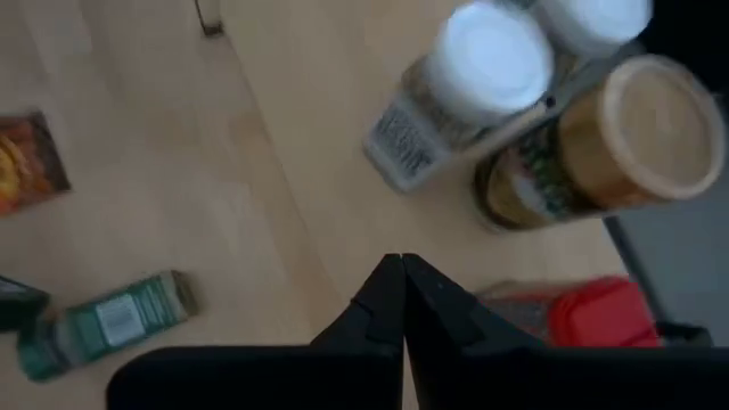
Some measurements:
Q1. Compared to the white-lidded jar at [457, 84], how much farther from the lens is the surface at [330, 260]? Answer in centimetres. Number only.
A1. 7.7

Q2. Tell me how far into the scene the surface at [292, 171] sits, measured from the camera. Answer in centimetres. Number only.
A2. 21.5

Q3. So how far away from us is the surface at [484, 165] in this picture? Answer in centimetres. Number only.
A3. 21.6

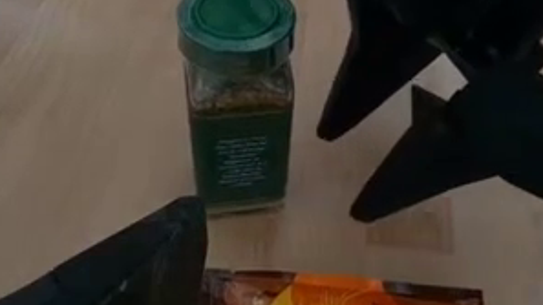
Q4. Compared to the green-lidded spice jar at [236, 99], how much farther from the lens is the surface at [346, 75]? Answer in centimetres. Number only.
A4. 5.7

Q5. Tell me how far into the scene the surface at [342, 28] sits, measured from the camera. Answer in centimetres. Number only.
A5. 38.8

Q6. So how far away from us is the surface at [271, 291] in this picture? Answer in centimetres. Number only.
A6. 26.1

